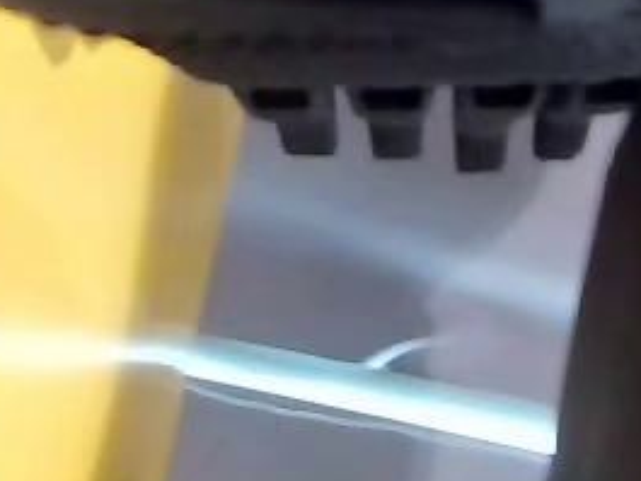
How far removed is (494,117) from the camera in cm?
10.9

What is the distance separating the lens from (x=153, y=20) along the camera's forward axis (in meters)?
0.06

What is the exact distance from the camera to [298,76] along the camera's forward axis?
0.08 meters

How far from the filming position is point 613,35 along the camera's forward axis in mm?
59

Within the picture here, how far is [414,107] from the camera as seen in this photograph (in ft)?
0.36

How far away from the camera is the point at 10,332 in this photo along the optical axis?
0.690 ft

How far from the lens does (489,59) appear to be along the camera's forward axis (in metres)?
0.07
